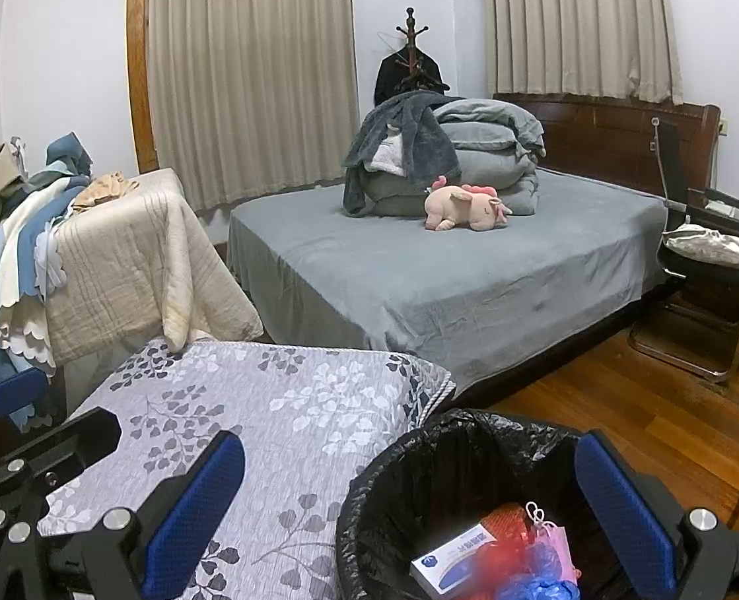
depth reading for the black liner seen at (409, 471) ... 0.42 meters.
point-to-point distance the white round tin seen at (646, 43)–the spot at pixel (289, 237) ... White round tin not found.
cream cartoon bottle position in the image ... No cream cartoon bottle in this image.
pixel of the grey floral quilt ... (263, 420)
